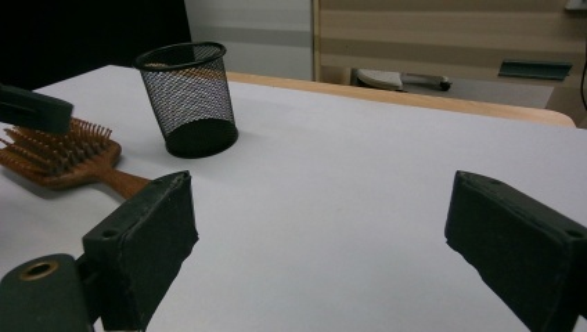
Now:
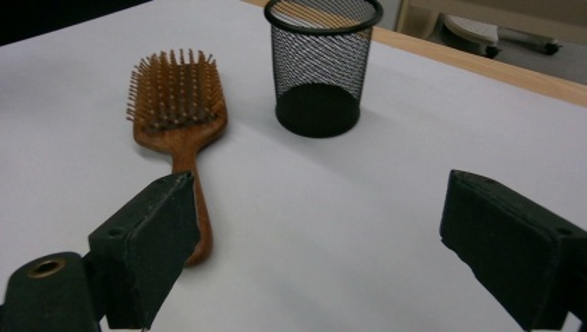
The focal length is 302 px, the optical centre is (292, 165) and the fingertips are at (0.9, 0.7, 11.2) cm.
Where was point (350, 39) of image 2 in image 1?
[206, 70]
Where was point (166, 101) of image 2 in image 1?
[58, 148]
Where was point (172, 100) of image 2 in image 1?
[62, 145]
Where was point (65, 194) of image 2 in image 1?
out of view
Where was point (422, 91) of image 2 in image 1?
[294, 113]
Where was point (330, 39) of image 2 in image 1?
[189, 72]
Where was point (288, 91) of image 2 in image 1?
[174, 130]
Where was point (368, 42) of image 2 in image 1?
[225, 73]
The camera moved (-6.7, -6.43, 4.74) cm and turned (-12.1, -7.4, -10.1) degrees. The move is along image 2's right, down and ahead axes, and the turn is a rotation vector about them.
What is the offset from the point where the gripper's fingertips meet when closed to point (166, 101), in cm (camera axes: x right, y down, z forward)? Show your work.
Same point in image 1: (58, 148)
Lens distortion: small
With the camera's turn undone = (58, 148) rotated by (12.1, 7.4, 10.1) degrees = (117, 50)
Disparity in y = 50 - 101 = -51 px
Pixels from centre = 50 - 165 = -115 px
Depth = (focal length * move down - pixels from centre * move ahead) / disparity = (302 * (-6.43) - (-115) * 4.74) / (-51) = (-1941.86 - (-545.1)) / (-51) = -1396.76 / (-51) = 27.4 cm
Right of the camera = (x - centre x) * depth / focal length = (166 - 292) * 27.4 / 302 = -11.4 cm
Down from the camera = (y - centre y) * depth / focal length = (101 - 165) * 27.4 / 302 = -5.8 cm
From the fingertips = (right, down, depth) - fingertips = (-11.4, -5.8, 27.4) - (0.9, 0.7, 11.2) = (-12.3, -6.5, 16.2) cm
Is that point where the fingertips would close? no
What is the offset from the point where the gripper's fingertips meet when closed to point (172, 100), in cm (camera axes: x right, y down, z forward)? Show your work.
Same point in image 1: (62, 145)
Lens distortion: small
With the camera's turn undone = (62, 145) rotated by (12.1, 7.4, 10.1) degrees = (121, 48)
Disparity in y = 48 - 100 = -52 px
Pixels from centre = 48 - 165 = -117 px
Depth = (focal length * move down - pixels from centre * move ahead) / disparity = (302 * (-6.43) - (-117) * 4.74) / (-52) = (-1941.86 - (-554.58)) / (-52) = -1387.28 / (-52) = 26.7 cm
Right of the camera = (x - centre x) * depth / focal length = (172 - 292) * 26.7 / 302 = -10.6 cm
Down from the camera = (y - centre y) * depth / focal length = (100 - 165) * 26.7 / 302 = -5.7 cm
From the fingertips = (right, down, depth) - fingertips = (-10.6, -5.7, 26.7) - (0.9, 0.7, 11.2) = (-11.5, -6.4, 15.5) cm
Is that point where the fingertips would close? no
